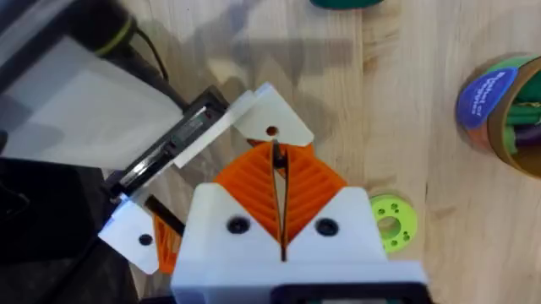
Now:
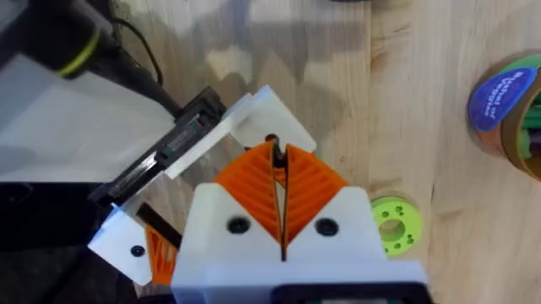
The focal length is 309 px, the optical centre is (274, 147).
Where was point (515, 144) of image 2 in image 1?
[501, 140]
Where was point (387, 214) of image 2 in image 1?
[383, 211]
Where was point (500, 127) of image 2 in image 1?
[486, 124]
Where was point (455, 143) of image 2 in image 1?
[445, 141]
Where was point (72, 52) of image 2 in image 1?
[108, 37]
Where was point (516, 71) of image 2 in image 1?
[499, 71]
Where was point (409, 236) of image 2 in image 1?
[405, 232]
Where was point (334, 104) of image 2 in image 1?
[329, 105]
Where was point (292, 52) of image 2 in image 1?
[289, 57]
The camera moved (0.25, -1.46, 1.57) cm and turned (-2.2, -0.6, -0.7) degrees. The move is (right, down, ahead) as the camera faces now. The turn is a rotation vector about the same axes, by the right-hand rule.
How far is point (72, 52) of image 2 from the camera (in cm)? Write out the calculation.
Same point in image 1: (108, 37)
Lens distortion: small
Without the rotation = (108, 37) rotated by (2.2, 0.6, 0.7) degrees = (111, 22)
Disparity in x = 111 - 72 = 39 px
Pixels from centre = 111 - 274 = -163 px
Depth = (focal length · move right - pixels from centre · move ahead) / disparity = (309 · 0.25 - (-163) · 1.57) / 39 = (77.25 - (-255.91)) / 39 = 333.16 / 39 = 8.5 cm
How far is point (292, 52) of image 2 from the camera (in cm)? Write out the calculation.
Same point in image 1: (289, 57)
Lens distortion: small
Without the rotation = (289, 57) rotated by (2.2, 0.6, 0.7) degrees = (294, 44)
Disparity in y = 44 - 52 = -8 px, too small to triangulate
Estimated depth ≈ 35.9 cm
